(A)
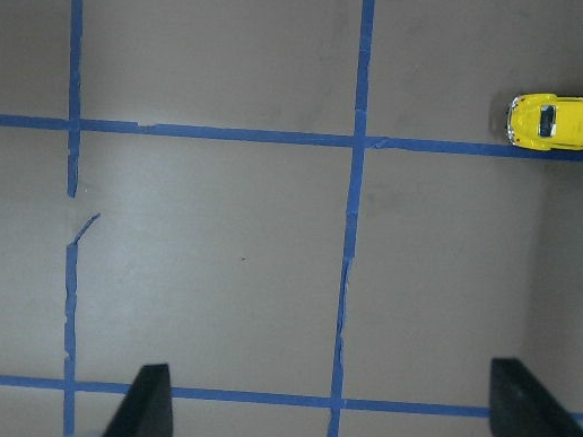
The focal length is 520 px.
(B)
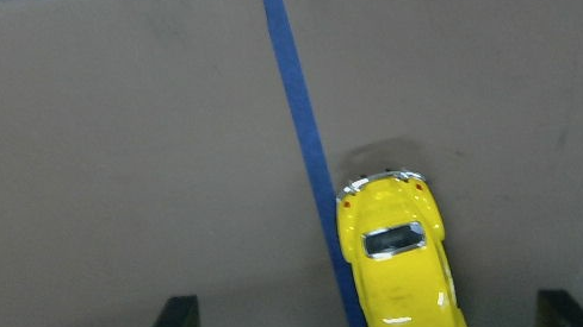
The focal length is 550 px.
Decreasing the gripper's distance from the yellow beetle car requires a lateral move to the right.
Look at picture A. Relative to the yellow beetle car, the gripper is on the left.
